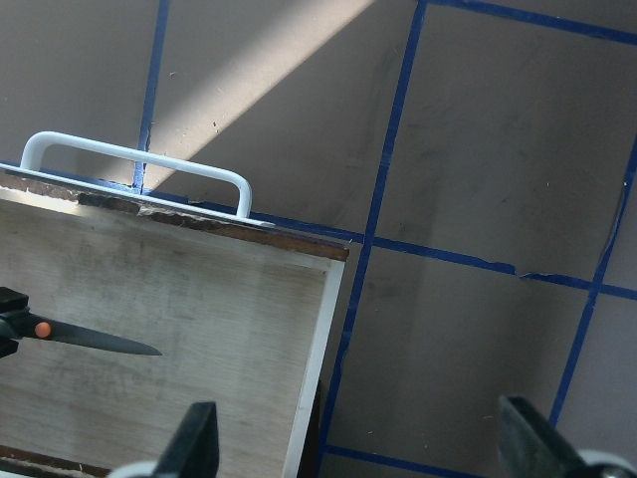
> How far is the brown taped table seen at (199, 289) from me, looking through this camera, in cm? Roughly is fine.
37
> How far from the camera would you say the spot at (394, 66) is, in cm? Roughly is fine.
44
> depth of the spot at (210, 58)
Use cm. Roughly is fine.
45
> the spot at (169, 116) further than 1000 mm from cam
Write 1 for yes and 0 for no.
0
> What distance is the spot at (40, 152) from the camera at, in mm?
331
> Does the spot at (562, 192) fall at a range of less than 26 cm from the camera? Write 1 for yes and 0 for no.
0
